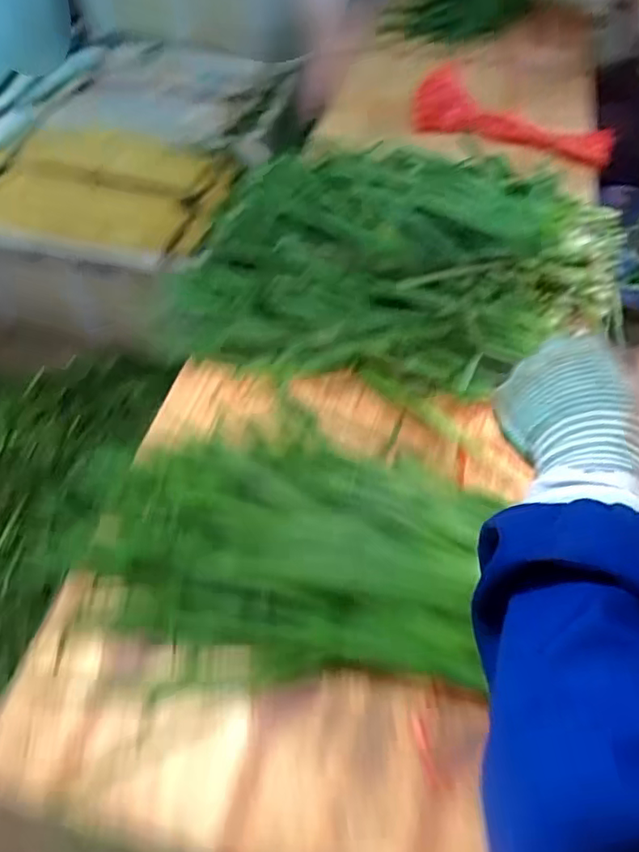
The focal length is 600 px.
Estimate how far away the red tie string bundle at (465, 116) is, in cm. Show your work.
Opposite edges: (414, 93), (616, 137)
True size ≈ 33.4 cm
Apparent size = √((616 − 414)² + (137 − 93)²) = 207 px
Distance = focal length × true size ÷ apparent size = 600 × 33.4 ÷ 207 = 96.8 cm
